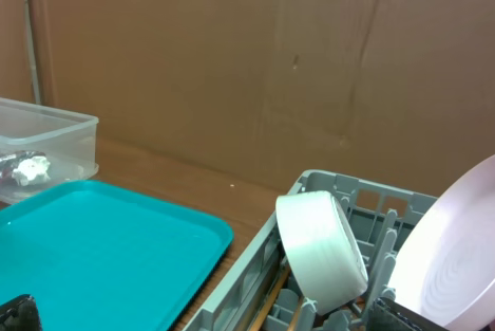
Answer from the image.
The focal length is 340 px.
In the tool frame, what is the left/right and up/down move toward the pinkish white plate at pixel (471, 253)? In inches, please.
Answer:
Right 8.5 in, down 3.5 in.
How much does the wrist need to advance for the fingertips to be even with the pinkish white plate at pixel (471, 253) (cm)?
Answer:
15.7 cm.
